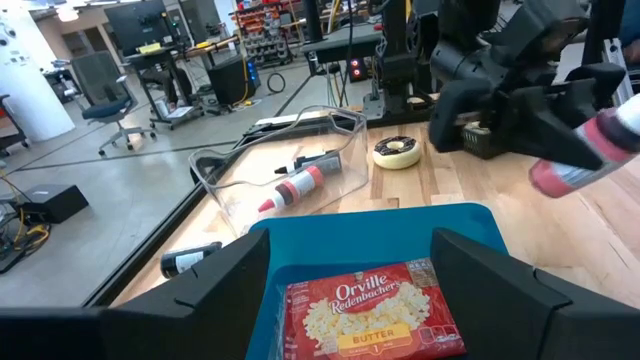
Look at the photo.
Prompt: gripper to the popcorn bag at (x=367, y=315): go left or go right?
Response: right

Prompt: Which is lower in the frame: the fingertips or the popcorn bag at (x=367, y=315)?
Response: the popcorn bag at (x=367, y=315)

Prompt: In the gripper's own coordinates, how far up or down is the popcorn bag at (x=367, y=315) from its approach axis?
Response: down 15.9 cm

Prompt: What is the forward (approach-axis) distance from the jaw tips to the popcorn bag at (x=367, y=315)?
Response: around 14.0 cm

